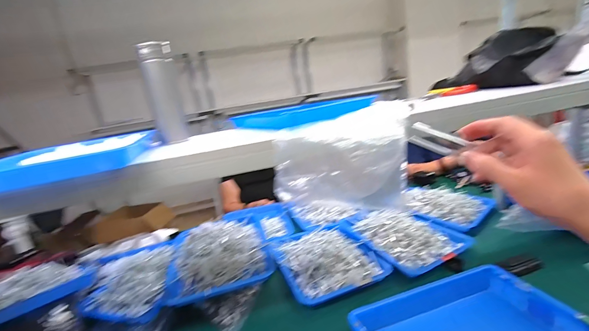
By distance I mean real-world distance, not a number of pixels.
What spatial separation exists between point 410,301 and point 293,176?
0.42 meters

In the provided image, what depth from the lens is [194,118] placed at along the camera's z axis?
9.078 feet

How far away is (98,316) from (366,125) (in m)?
0.73

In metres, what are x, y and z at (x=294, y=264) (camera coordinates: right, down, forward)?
(-0.002, 0.272, 0.796)

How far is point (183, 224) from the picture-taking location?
247.1 centimetres

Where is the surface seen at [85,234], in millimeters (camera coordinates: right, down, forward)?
(-1701, 563, 2314)

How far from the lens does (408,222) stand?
86.6 centimetres

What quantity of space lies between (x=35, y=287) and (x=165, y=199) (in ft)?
6.07

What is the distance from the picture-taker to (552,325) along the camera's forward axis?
0.54 metres

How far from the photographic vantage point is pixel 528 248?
731 millimetres

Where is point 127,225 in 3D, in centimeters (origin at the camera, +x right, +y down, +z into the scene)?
(-123.6, 44.6, 211.1)

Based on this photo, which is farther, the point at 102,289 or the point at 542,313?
the point at 102,289

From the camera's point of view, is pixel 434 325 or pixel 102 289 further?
pixel 102 289

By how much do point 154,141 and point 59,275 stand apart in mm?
424

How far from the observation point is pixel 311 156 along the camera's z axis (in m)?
0.47

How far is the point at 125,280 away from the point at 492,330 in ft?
2.74

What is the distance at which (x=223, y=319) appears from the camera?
0.65 metres

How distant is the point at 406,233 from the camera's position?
0.84 m

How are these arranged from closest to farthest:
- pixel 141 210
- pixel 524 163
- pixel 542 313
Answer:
pixel 524 163, pixel 542 313, pixel 141 210

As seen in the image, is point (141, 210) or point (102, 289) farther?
point (141, 210)

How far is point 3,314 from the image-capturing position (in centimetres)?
58.4

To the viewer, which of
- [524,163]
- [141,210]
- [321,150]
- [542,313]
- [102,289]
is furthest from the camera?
[141,210]

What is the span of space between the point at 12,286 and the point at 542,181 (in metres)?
0.96
